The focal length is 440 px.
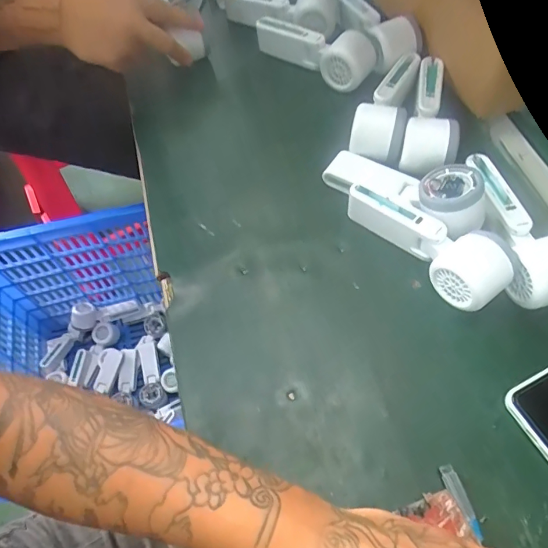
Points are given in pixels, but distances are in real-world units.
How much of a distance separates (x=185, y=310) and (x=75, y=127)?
47.6 cm

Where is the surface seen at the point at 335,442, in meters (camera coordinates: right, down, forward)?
(0.051, 0.139, 0.363)

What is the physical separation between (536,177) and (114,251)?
0.844 metres

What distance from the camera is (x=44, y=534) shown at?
456 mm

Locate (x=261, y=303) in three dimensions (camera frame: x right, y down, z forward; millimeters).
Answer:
(-12, 29, 426)

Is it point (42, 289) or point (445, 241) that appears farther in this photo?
point (42, 289)

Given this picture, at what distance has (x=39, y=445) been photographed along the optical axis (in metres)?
0.275

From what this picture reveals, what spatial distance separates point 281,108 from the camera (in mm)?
604

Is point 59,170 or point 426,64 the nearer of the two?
point 426,64

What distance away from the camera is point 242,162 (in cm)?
61.3

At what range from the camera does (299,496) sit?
0.278 meters

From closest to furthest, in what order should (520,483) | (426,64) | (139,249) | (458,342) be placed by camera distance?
1. (520,483)
2. (458,342)
3. (426,64)
4. (139,249)

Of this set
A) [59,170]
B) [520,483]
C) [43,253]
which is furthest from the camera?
[59,170]

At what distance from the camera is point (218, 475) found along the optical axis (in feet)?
0.906

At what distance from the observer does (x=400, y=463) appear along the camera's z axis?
0.354m

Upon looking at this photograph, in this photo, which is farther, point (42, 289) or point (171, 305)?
point (42, 289)

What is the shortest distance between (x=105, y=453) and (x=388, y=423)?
22.2 centimetres

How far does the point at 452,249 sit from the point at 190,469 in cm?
29.1

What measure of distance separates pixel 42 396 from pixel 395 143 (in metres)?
0.398

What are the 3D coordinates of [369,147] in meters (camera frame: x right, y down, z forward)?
(0.104, -0.138, 0.481)

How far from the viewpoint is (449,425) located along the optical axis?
36.5cm

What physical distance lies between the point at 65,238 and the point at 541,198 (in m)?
0.834

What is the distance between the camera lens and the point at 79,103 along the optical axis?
653 mm
